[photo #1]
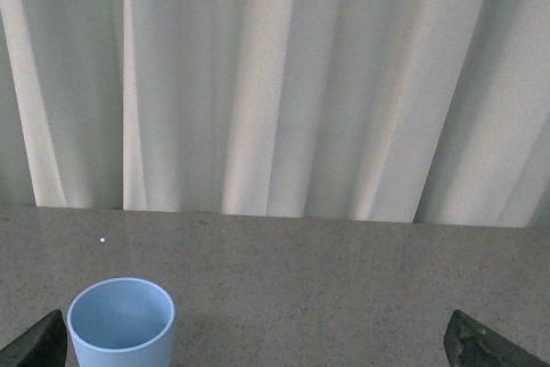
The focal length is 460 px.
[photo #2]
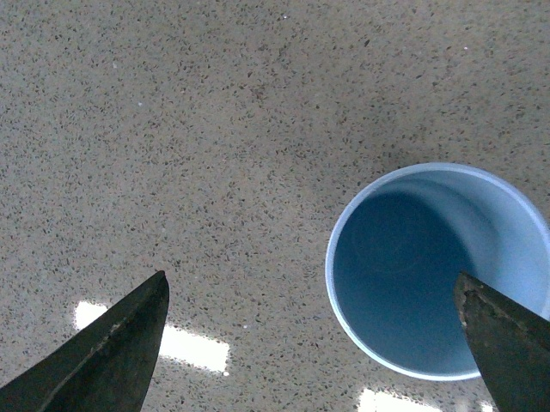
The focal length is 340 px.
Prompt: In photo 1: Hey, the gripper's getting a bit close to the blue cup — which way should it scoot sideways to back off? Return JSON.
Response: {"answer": "right"}

